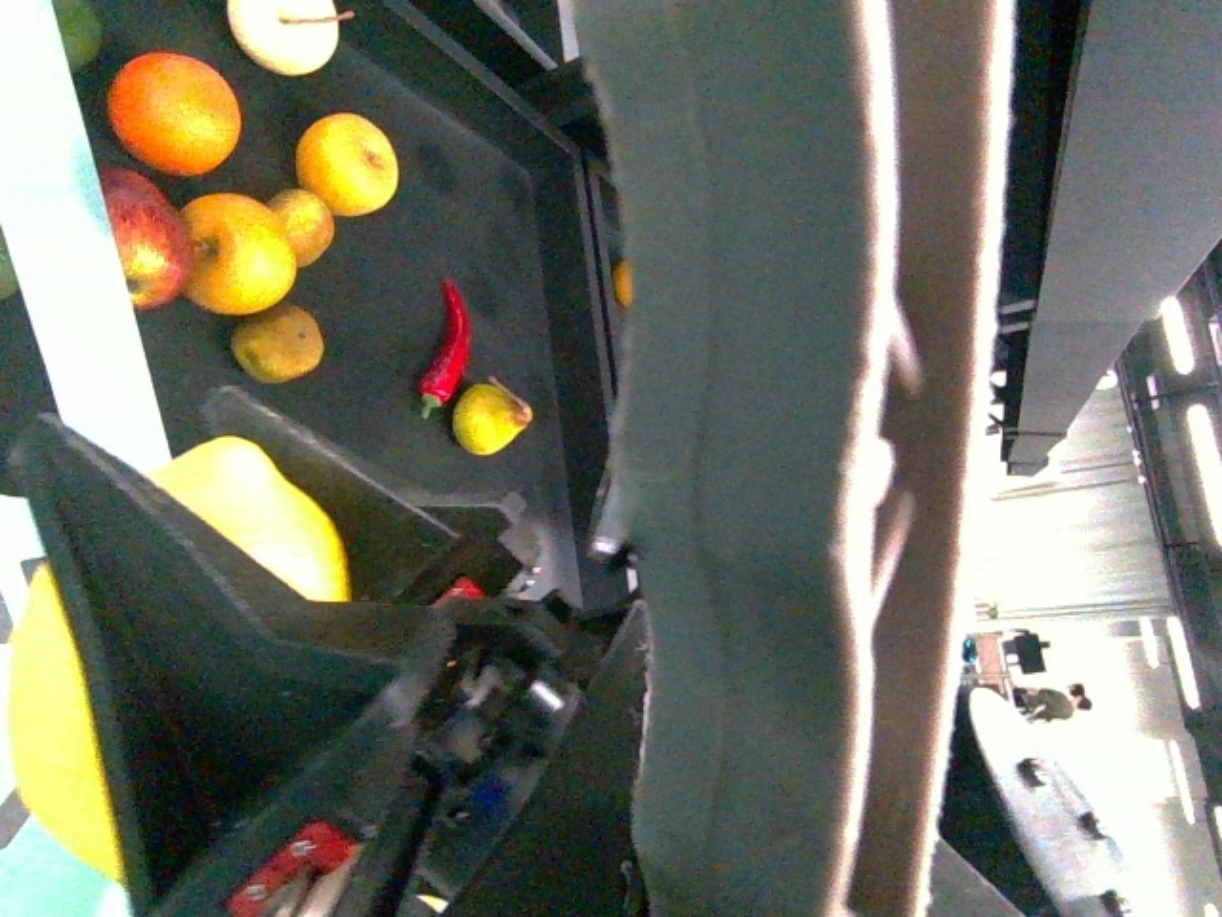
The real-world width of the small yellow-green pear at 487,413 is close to 72mm.
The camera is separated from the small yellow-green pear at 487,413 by 748mm.
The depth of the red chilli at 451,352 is 745mm.
